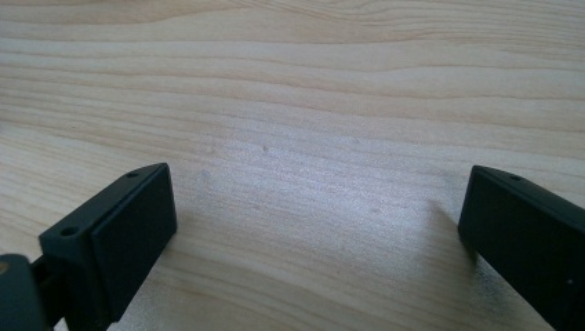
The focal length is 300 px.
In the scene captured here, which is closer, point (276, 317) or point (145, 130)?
point (276, 317)

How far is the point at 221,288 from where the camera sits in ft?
0.283

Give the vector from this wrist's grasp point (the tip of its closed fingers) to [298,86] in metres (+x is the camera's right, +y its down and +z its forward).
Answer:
(-0.006, -0.038, 0.006)

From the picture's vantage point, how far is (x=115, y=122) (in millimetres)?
111

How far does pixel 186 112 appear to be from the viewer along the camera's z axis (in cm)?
11.3

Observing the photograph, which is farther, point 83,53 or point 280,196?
point 83,53

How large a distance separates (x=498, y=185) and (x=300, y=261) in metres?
0.056

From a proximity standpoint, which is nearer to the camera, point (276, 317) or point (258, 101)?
point (276, 317)

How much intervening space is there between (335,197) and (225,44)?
8.1cm

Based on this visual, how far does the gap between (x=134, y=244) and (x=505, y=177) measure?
0.298 feet

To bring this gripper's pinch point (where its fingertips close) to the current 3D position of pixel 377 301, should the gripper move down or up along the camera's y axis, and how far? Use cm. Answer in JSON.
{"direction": "down", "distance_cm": 3.2}

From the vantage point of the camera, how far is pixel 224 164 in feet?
0.340

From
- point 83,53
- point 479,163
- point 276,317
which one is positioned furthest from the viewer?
point 83,53

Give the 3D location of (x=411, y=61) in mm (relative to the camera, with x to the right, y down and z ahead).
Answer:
(50, -43, 124)

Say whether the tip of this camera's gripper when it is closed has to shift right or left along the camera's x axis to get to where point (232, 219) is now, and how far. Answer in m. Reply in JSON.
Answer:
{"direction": "left", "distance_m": 0.028}

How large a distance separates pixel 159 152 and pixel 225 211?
33 mm

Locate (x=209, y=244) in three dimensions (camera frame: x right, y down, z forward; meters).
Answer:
(-0.025, 0.024, 0.092)

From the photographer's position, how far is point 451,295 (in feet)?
0.280

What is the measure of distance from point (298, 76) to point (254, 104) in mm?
22

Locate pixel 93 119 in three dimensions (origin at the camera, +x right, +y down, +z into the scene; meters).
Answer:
(-0.075, -0.017, 0.112)

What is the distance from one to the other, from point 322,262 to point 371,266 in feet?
0.048

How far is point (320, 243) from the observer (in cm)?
9.2

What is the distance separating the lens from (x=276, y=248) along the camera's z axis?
9.1 cm

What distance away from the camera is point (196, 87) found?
0.387ft

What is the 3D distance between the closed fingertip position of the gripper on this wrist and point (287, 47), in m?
0.060

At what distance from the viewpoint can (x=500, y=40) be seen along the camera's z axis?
0.426 ft

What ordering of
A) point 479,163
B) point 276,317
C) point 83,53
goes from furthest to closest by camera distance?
1. point 83,53
2. point 479,163
3. point 276,317
